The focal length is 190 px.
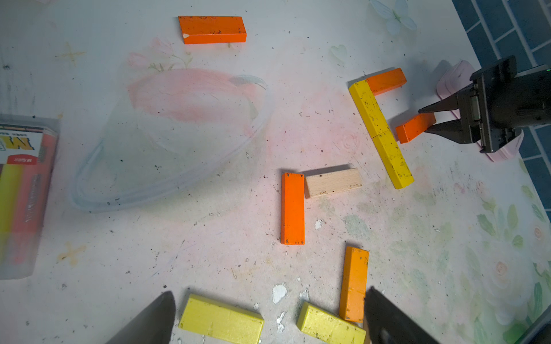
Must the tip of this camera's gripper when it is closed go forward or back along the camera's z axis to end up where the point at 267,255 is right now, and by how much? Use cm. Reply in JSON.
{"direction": "forward", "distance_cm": 15.3}

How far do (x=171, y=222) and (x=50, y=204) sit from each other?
0.120 meters

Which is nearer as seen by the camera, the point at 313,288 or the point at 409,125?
the point at 313,288

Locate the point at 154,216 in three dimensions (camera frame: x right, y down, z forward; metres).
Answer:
(-0.134, 0.038, 0.224)

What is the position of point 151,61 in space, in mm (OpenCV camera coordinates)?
(-155, -148, 254)

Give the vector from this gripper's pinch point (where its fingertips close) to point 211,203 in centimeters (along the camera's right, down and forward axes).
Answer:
(-7.3, -2.5, 14.7)

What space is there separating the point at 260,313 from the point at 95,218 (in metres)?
0.212

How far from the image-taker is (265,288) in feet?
0.791

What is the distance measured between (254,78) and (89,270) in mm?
295

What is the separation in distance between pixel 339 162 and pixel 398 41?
0.945 ft

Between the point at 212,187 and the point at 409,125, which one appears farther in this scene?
the point at 409,125

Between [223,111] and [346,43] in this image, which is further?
[346,43]

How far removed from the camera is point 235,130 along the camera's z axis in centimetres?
26.6

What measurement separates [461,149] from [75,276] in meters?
0.621

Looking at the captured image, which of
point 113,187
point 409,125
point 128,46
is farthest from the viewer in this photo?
point 409,125

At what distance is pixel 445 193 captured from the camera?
346mm

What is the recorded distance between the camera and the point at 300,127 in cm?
29.2

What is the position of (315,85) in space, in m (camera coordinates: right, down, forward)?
(0.074, -0.146, 0.313)

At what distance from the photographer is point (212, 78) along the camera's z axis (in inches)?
10.63

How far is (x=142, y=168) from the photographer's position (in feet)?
0.753

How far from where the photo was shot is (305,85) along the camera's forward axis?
308 millimetres

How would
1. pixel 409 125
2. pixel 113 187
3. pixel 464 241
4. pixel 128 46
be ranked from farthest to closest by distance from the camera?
1. pixel 464 241
2. pixel 409 125
3. pixel 128 46
4. pixel 113 187

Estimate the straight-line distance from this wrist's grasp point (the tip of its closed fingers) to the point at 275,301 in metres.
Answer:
0.171

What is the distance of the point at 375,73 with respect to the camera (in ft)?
1.154

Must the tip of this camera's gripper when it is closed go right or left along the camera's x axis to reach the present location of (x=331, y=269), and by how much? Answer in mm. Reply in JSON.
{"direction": "right", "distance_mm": 85}

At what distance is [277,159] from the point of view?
0.274m

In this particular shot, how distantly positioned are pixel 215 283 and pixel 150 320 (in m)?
0.168
